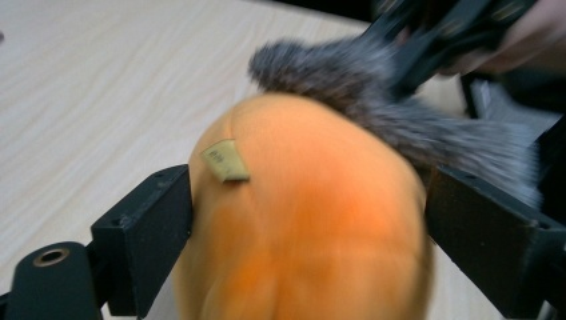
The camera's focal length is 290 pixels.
I'd like to know which is nearer the camera: the small tan tag at (226, 160) or pixel (128, 216).
pixel (128, 216)
Next: the ball at (314, 220) or pixel (90, 294), which is closer to the camera?
pixel (90, 294)
Give me the range from the camera to pixel (183, 94). I need it in centimetres. Leave out the unit.
28.1
Estimate how far from the lens pixel (427, 287) is. I need it in centimetres. Leave out the unit.
8.7
